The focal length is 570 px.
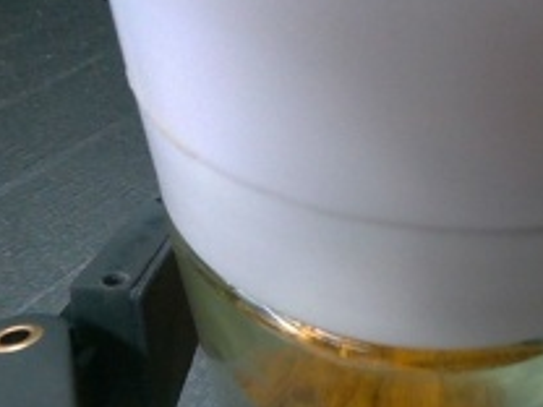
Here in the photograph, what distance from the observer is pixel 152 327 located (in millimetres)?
74

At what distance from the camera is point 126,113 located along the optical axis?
10.88 inches

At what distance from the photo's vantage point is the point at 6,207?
0.233 meters

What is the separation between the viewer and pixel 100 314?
7.2cm

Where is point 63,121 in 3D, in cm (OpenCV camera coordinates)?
(-9.6, -3.9, 27.3)

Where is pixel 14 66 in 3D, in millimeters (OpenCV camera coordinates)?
(-134, -73, 310)

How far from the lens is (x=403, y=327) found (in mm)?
54

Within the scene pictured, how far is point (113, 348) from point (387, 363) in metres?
0.035

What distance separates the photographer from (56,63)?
31.0cm

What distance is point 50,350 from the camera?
0.066m

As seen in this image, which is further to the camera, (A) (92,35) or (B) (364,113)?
(A) (92,35)

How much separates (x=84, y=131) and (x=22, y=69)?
0.232ft

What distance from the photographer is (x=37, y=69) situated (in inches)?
12.07

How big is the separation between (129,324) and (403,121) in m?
0.047

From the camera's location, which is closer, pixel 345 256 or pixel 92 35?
pixel 345 256

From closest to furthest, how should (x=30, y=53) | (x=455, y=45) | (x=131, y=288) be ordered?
(x=455, y=45) < (x=131, y=288) < (x=30, y=53)

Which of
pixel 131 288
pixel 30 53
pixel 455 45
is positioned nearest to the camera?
pixel 455 45

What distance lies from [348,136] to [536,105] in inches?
0.52

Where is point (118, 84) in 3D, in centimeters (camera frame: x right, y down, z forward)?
(-7.6, -6.0, 29.4)

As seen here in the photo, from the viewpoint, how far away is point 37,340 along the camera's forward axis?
67 mm

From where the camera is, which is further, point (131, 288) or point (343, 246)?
point (131, 288)

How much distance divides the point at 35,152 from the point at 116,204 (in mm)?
53
